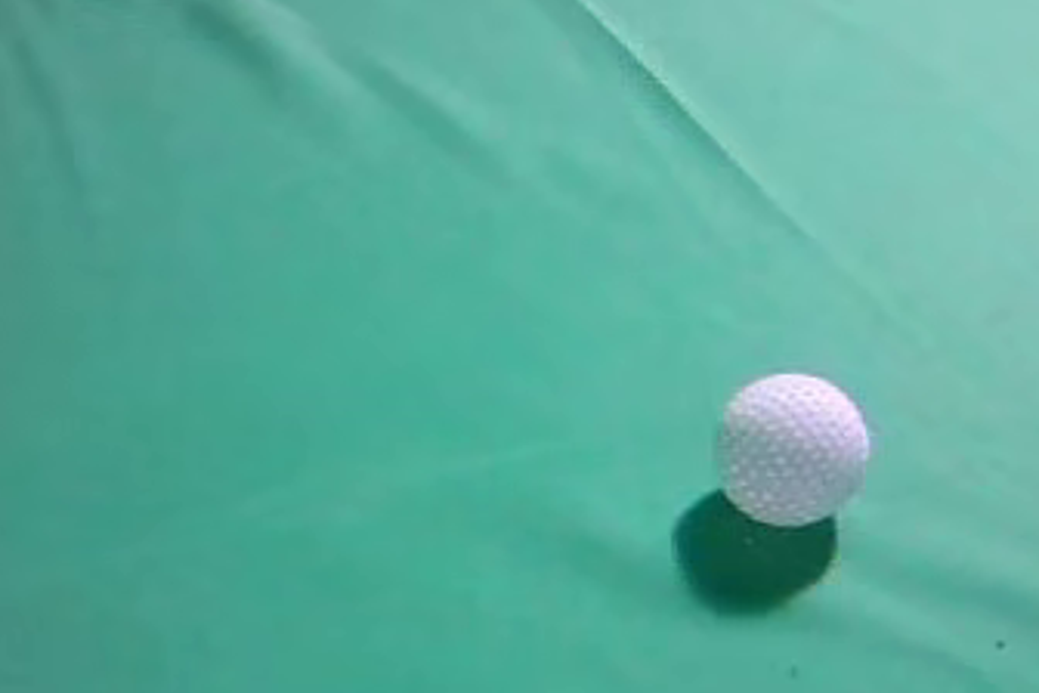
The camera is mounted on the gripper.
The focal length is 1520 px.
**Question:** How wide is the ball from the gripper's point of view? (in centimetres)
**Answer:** 3.7 centimetres.

